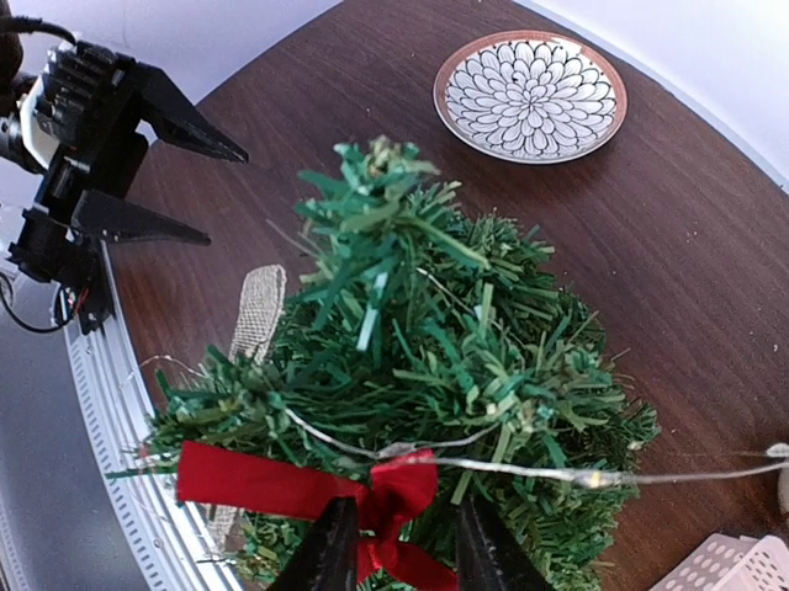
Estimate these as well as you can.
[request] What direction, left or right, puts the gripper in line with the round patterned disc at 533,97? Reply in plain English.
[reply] Pretty sure it's right.
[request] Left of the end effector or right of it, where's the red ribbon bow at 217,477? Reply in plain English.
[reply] The answer is left.
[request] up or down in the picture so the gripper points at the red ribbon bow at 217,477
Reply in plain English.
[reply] I'd say up.
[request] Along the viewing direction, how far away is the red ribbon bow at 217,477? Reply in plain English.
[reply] It's 6.5 cm away.
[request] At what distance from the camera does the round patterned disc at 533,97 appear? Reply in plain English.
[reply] It's 41.2 cm away.
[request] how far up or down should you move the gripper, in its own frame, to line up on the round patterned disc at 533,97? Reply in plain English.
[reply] Moving 11.9 cm up aligns it.
